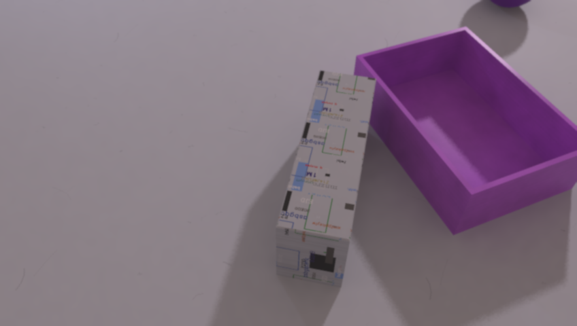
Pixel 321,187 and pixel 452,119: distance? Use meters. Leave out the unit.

0.183

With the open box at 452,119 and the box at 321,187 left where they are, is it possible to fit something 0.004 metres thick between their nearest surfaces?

Yes

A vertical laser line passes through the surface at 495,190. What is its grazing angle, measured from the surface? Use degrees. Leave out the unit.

0

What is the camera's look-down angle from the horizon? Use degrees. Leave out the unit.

49

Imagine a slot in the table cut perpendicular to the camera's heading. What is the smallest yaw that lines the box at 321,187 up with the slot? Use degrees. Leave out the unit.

78

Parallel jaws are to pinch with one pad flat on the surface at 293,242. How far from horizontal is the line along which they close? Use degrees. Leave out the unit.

0

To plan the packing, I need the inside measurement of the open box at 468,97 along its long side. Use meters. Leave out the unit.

0.155

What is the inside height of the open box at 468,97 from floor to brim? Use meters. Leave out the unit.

0.045

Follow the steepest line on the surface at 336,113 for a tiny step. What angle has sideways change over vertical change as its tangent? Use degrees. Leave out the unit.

90

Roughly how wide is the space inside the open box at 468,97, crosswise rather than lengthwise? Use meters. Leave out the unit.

0.105

